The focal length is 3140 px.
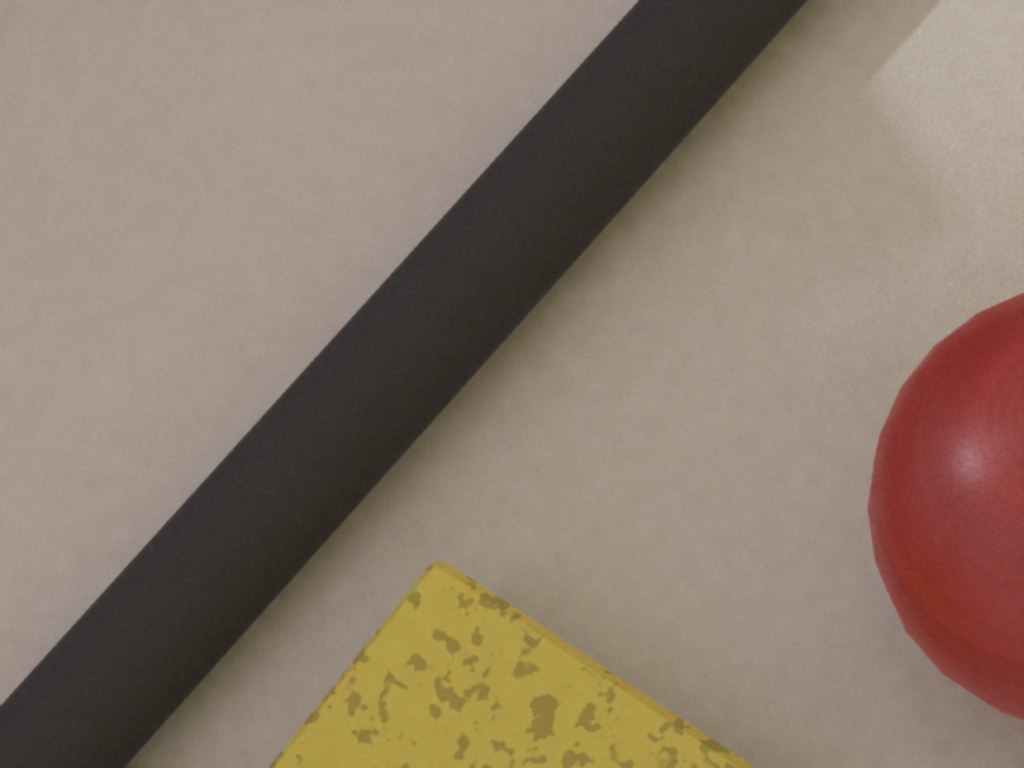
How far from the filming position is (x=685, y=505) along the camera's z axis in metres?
0.589

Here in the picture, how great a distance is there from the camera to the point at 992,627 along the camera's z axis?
0.504 metres

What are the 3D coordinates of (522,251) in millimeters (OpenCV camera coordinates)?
(2, -25, 598)

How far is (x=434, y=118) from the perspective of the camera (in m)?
0.643

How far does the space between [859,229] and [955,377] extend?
0.097 metres

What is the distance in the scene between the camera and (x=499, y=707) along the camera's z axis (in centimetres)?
55.3

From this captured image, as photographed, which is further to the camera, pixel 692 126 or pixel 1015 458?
pixel 692 126

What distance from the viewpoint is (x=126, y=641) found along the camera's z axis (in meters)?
0.577

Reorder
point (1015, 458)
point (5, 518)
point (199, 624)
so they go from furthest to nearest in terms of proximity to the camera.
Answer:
point (5, 518), point (199, 624), point (1015, 458)

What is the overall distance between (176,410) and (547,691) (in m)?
0.116

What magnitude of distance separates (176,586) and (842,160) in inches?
6.07

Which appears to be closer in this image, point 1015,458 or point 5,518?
point 1015,458

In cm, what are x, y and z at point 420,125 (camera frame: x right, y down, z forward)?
(-1.9, -5.3, 64.3)

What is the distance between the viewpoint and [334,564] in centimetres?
60.2

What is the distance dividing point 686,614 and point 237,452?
3.53 inches

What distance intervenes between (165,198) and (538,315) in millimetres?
88

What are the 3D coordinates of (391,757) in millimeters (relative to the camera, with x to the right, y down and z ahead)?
(-21, 66, 554)

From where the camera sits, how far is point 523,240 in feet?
1.960

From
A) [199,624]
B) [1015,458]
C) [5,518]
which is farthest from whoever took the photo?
[5,518]

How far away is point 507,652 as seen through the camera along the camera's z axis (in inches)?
21.93

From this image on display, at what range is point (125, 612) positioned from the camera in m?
0.579

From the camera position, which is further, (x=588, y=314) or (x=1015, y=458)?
(x=588, y=314)
